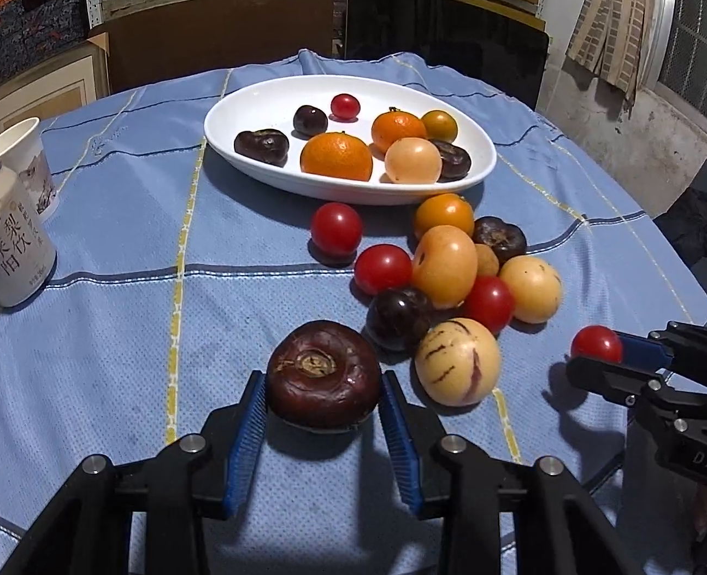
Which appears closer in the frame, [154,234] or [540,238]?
[154,234]

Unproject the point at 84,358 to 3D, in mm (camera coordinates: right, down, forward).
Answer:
(-143, 37, 135)

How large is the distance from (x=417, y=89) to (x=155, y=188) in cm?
38.3

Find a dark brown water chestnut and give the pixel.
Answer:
[323, 371]

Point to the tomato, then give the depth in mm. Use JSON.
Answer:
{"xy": [595, 344], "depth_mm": 136}

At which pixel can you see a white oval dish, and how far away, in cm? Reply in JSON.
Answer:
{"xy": [249, 107], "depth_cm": 29.2}

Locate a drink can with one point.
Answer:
(1, 235)

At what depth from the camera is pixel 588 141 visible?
1.204m

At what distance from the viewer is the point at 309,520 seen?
0.361ft

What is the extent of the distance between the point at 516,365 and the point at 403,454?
0.383 ft

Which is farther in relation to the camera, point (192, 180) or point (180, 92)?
point (180, 92)

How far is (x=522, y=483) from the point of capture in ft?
0.216

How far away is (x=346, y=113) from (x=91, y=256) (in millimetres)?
264

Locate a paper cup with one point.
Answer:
(23, 156)

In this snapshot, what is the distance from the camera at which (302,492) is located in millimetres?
117

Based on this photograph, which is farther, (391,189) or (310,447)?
(391,189)

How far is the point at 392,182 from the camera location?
0.244 metres

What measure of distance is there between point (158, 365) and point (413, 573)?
151 mm

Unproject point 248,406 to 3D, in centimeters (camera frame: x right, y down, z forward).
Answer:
(-3.1, 3.6, 9.4)

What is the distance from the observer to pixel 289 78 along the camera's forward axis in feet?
1.067

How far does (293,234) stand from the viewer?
0.680 feet

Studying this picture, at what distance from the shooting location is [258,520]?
0.107 m
